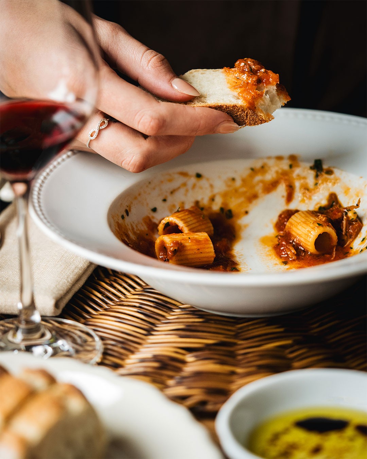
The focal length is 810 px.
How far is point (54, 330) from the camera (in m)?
0.43
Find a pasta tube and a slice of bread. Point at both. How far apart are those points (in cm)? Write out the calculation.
Pasta tube: at (185, 249), depth ≈ 49.2 cm
Slice of bread: at (239, 91), depth ≈ 51.7 cm
Difference across the image ≈ 10.6 cm
Depth difference = 51.7 − 49.2 = 2.5 cm
Total distance = √(difference across the image² + depth difference²) = √(10.6² + 2.5²) = 10.9 cm
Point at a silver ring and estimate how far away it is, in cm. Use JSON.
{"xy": [97, 130], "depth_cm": 51.0}
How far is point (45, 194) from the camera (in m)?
0.48
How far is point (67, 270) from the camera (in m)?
0.48
